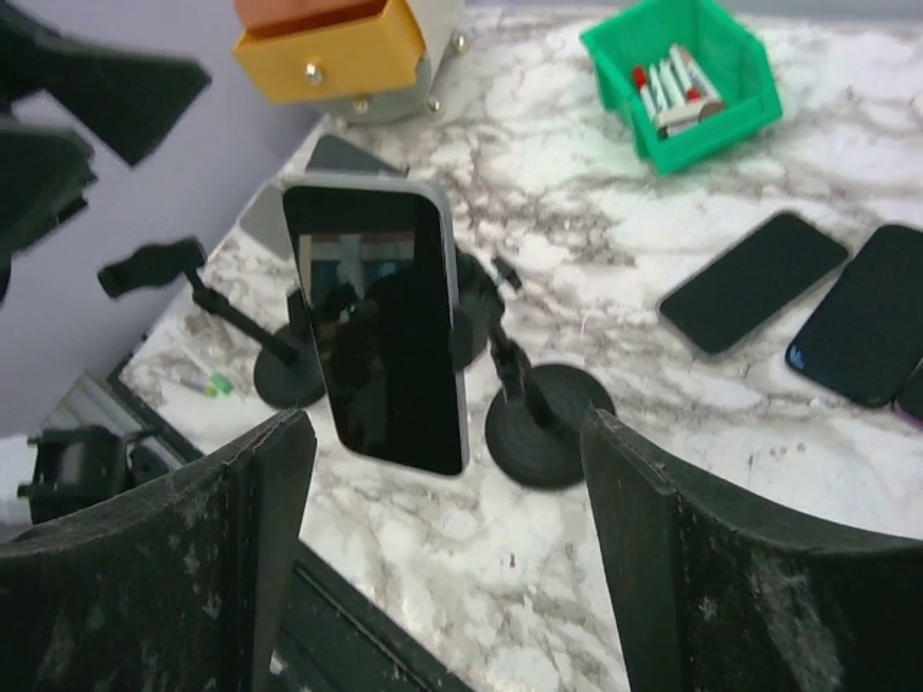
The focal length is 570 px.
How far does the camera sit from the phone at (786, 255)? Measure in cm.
46.6 cm.

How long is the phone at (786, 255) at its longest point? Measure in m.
0.143 m.

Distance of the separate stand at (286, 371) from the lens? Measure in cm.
61.0 cm.

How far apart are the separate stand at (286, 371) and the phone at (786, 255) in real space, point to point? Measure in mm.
493 mm.

